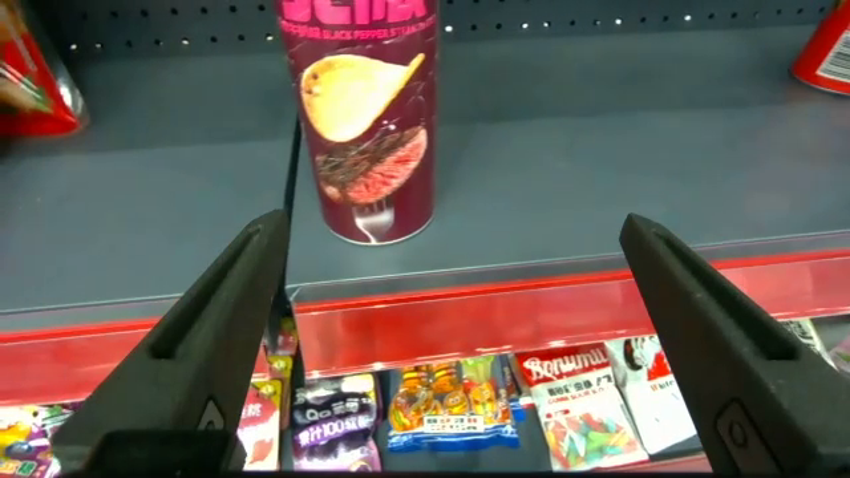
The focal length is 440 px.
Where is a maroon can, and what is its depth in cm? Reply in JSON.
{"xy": [361, 41], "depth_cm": 16.1}
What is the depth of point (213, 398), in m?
0.082
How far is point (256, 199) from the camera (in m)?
0.262
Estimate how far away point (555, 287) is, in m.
0.221
